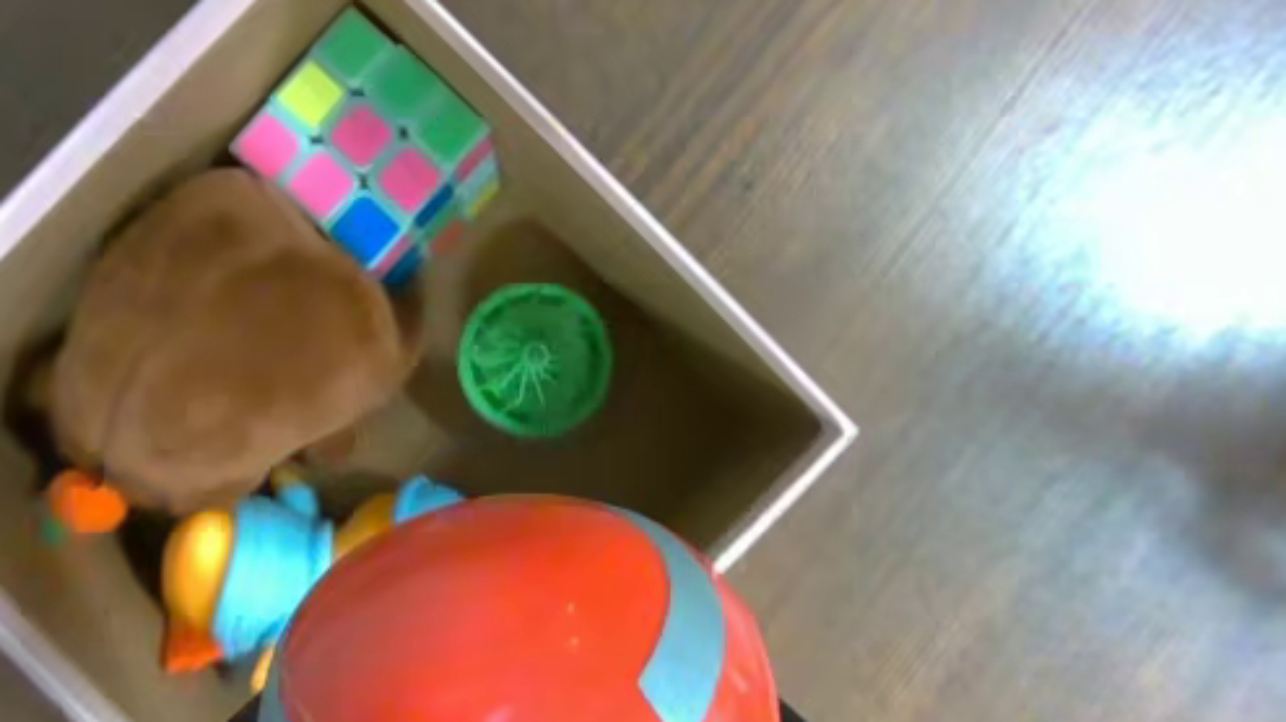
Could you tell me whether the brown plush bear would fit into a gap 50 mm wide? No.
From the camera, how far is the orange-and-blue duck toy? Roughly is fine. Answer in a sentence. Seen from the camera, the orange-and-blue duck toy lies at a depth of 253 mm.
